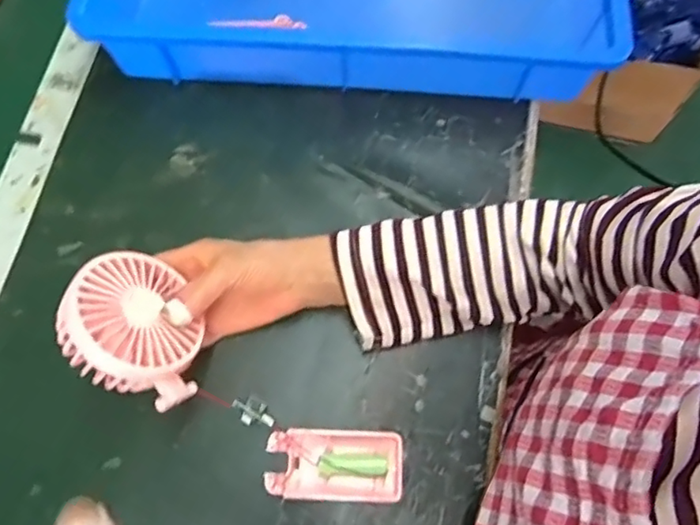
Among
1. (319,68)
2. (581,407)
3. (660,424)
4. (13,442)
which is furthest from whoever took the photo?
(319,68)

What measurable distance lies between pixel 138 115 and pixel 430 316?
0.31 m

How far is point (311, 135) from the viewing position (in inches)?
19.40

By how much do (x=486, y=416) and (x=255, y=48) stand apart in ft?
1.09

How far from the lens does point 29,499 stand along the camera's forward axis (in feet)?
1.32

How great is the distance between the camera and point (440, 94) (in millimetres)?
500

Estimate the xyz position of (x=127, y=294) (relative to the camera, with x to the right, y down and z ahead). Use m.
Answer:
(-0.143, 0.021, 0.367)

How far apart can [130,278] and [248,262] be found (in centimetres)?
7.7

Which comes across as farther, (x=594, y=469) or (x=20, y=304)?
(x=20, y=304)

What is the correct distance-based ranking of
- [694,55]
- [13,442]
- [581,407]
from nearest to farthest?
[581,407], [13,442], [694,55]

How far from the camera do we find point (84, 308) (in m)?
0.34

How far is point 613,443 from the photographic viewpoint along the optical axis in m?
0.26

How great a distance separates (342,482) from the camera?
40.0 cm

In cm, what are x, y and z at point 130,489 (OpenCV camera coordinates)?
(-15.5, 16.0, 40.4)

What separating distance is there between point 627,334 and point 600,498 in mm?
84

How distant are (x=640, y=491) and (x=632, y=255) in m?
0.15

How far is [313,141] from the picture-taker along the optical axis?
49.1 centimetres

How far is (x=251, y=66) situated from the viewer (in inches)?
18.87

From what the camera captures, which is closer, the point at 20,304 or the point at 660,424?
the point at 660,424

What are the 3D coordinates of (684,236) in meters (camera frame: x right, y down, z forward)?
(0.185, -0.014, 0.315)

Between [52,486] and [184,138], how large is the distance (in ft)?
0.95

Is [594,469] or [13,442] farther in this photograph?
[13,442]

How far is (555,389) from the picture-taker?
1.033 feet
